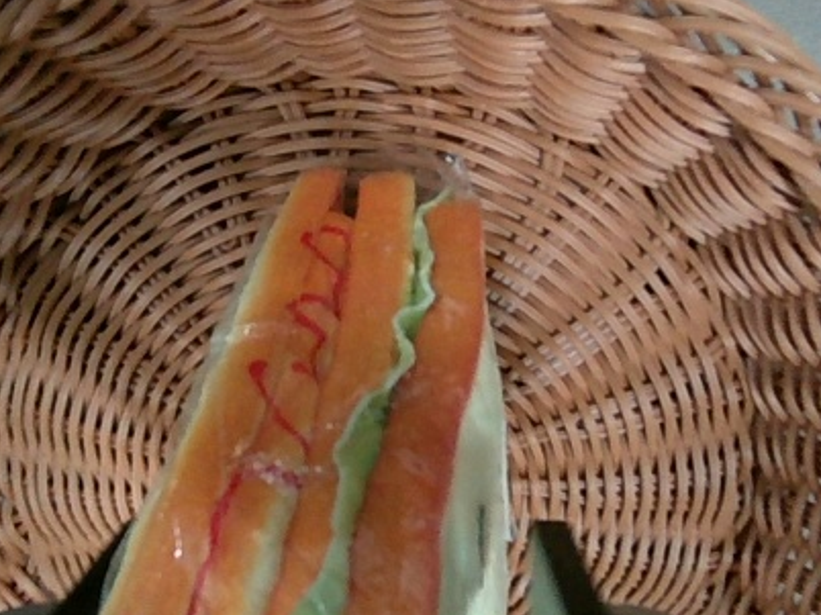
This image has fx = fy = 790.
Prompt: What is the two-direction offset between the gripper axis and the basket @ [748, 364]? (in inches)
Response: right by 3.9 inches, then up by 1.1 inches

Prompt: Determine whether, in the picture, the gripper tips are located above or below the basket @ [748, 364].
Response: below

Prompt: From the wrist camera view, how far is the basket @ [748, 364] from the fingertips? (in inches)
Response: approximately 4.5 inches

